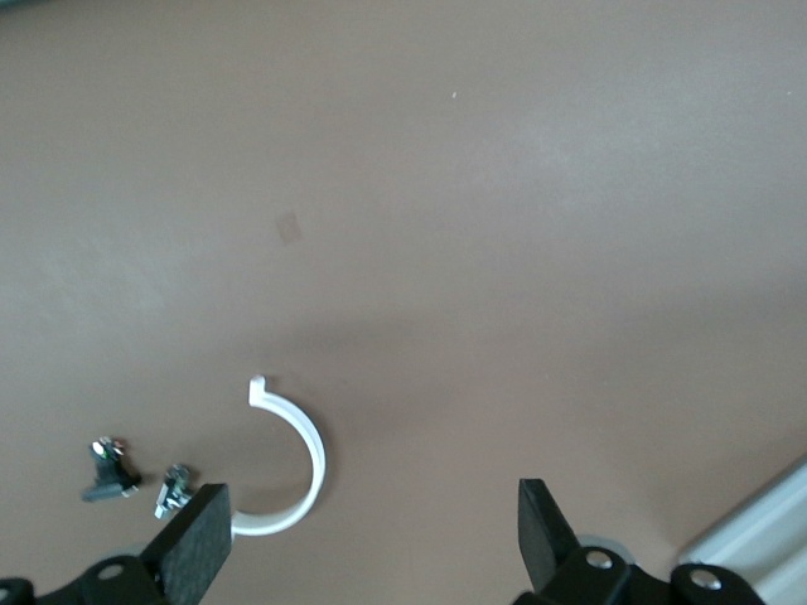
L/R offset to the white curved clip at (317,461) from the tips? (in centimeters) Answer in JSON. Use signs: + is left. -> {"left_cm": 8.9}
